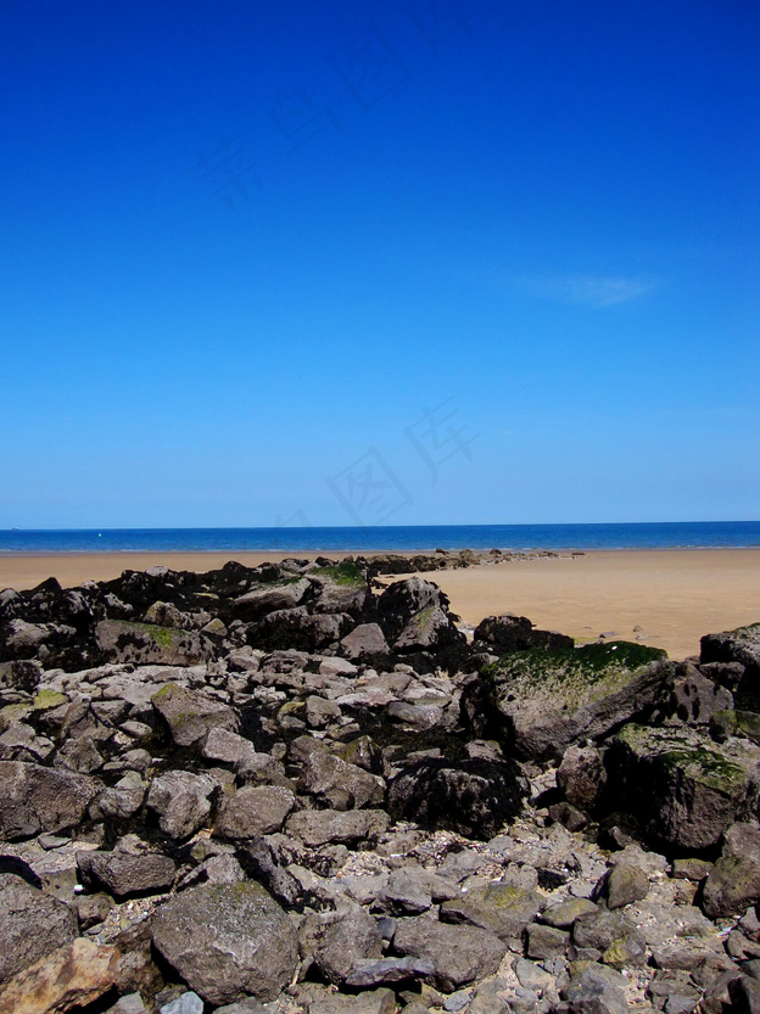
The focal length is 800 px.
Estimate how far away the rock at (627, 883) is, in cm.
479.3
